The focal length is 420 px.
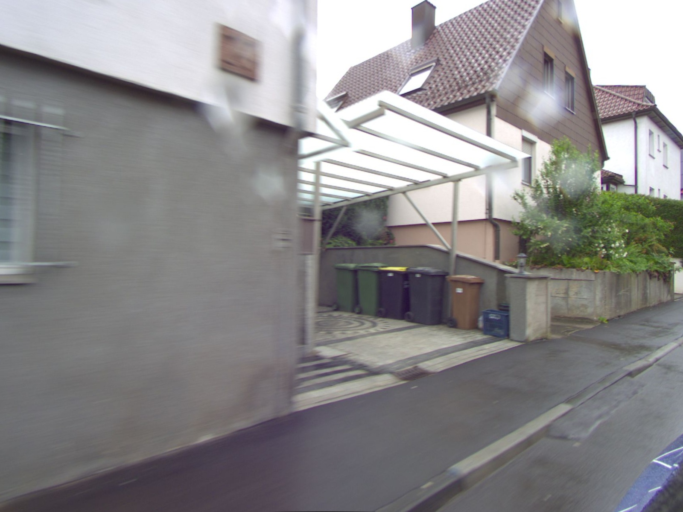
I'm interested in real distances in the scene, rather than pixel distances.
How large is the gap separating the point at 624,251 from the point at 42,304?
1183cm

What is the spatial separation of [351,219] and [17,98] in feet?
31.5

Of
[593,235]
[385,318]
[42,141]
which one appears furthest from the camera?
[593,235]

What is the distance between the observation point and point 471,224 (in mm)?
11121

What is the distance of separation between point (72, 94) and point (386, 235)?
10.5 m

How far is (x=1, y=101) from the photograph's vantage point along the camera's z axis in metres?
2.21

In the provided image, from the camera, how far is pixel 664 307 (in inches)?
459

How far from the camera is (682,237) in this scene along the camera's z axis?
57.2 feet

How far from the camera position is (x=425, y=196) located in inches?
474

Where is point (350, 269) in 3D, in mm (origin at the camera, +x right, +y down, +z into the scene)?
(204, 284, 9605)

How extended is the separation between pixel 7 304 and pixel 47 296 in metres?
0.18

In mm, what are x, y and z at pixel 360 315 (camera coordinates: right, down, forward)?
(392, 1203, 8886)

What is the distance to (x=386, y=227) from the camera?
12.5 metres

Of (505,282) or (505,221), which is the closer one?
(505,282)

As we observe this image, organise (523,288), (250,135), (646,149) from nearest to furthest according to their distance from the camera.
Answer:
(250,135)
(523,288)
(646,149)

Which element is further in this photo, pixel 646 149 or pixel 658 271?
pixel 646 149

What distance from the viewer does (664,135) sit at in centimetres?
2296

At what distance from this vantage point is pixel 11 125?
7.70 feet

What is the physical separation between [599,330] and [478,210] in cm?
390

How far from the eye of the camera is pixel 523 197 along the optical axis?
1028 centimetres

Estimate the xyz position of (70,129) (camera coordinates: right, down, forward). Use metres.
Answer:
(-1.59, -0.72, 2.43)

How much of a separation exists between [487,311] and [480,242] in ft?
11.3
